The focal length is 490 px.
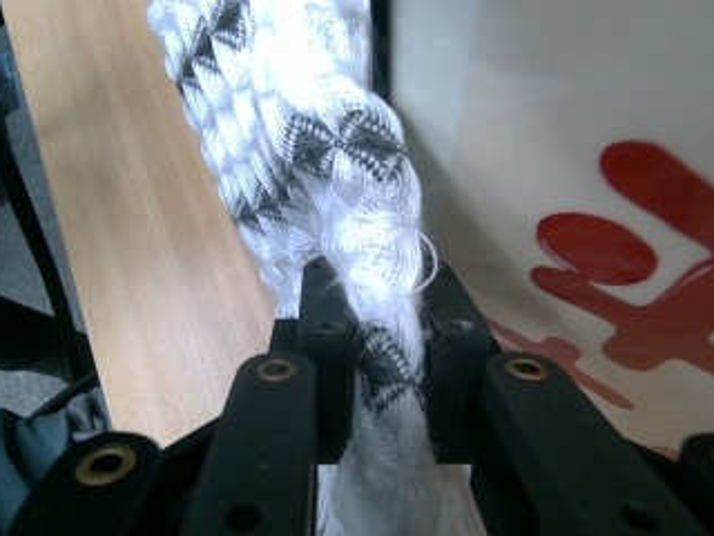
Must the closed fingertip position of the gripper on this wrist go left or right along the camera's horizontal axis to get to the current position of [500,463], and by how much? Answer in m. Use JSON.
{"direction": "right", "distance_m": 0.017}

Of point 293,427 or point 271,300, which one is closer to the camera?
point 293,427

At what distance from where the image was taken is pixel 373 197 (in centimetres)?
8.2

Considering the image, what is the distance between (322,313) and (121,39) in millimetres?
243

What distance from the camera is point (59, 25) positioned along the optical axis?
26.4 cm

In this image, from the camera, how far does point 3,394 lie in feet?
3.174

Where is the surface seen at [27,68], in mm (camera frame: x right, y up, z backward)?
(-187, 114, -264)

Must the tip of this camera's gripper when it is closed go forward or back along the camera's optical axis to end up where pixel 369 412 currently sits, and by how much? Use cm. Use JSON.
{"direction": "back", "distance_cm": 3.0}

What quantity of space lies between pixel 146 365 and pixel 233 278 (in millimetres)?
55

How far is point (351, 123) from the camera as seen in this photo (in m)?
0.081

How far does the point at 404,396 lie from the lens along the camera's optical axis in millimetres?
80

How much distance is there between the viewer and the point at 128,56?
24.7cm

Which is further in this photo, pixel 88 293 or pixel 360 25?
pixel 88 293

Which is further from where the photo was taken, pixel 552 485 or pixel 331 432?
pixel 331 432

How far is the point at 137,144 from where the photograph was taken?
23.4cm

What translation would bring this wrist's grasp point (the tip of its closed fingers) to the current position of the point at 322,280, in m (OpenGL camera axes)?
(-0.010, 0.006, 0.019)

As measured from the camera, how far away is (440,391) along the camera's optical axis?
8.0 centimetres

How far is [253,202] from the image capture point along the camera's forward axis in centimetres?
11.6

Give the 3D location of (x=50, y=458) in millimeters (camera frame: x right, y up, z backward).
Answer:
(-155, -97, -235)

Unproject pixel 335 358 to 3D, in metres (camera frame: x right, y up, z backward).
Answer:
(-0.004, -0.015, -0.079)

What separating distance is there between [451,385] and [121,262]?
191mm

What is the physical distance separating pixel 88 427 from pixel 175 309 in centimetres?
9.1

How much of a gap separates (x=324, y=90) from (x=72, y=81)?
23.7 centimetres

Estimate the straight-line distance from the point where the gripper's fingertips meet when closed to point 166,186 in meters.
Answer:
0.153

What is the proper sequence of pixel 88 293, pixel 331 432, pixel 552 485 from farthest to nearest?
pixel 88 293 > pixel 331 432 > pixel 552 485

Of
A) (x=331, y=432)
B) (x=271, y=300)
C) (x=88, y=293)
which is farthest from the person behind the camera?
(x=88, y=293)

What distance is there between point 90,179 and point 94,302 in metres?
0.064
